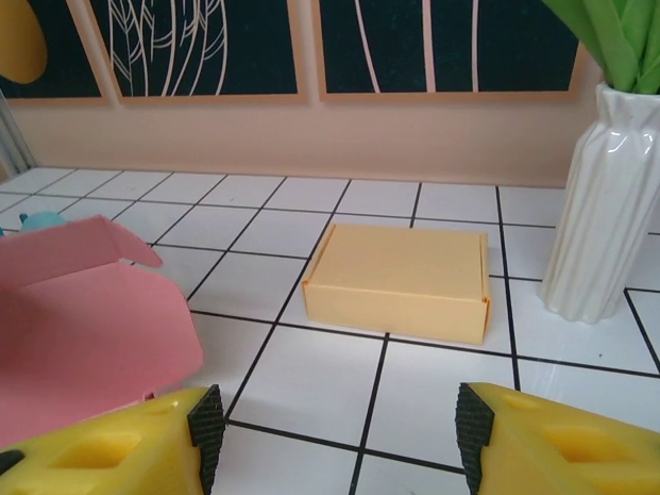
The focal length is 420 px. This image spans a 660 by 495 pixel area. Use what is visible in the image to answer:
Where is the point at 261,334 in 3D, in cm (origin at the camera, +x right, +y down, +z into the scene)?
(-5.9, 7.6, 36.6)

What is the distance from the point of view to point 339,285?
34.8 centimetres

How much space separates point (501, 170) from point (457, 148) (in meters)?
0.07

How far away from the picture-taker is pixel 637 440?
0.06 meters

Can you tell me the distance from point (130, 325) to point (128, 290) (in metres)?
0.02

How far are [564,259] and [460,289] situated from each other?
8.5 centimetres

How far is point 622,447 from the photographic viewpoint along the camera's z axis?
2.45 inches

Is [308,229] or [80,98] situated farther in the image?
[80,98]

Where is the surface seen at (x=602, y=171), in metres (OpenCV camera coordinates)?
(0.182, -0.050, 0.279)

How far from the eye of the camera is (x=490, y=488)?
75mm

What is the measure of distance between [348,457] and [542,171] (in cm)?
47.0

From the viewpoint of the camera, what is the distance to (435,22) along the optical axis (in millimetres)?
510

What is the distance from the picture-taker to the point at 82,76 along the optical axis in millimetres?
685

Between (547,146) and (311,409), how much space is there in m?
0.46

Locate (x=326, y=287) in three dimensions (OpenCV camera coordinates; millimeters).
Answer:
(-3, 34, 349)

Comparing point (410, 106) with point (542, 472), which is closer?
point (542, 472)

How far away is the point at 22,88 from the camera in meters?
0.73

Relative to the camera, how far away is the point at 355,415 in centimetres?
29.2

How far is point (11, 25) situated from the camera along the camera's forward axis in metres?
0.67

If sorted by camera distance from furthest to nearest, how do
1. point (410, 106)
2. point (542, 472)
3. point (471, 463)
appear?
point (410, 106) > point (471, 463) > point (542, 472)

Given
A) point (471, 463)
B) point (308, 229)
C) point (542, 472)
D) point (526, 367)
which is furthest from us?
point (308, 229)

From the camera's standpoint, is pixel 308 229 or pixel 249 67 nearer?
pixel 308 229

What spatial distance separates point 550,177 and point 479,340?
0.34 meters
